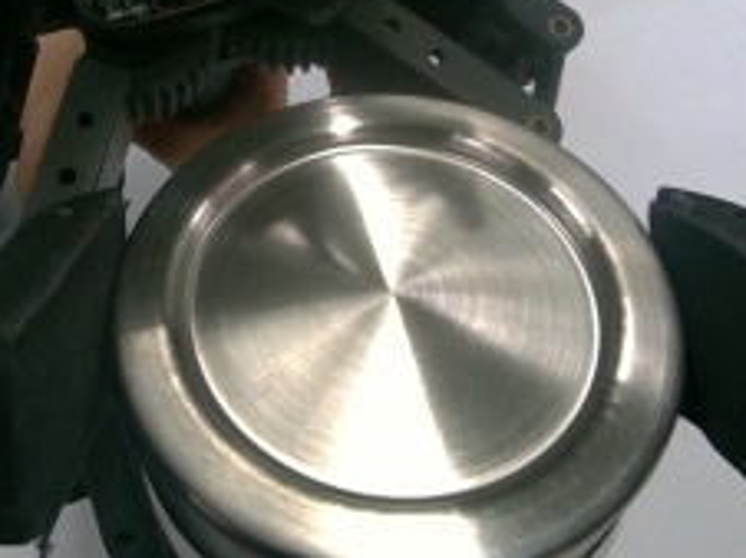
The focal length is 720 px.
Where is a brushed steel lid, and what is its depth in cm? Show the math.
Location: (401, 292)
Edge pixels: (117, 341), (678, 341)
Size in pixels = 678 - 117 = 561 px
True size ≈ 6.4 cm
Depth = focal length × true size / size in pixels = 720 × 6.4 / 561 = 8.2 cm
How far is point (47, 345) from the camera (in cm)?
6.9
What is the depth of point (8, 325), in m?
0.06
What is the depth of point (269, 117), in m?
0.10
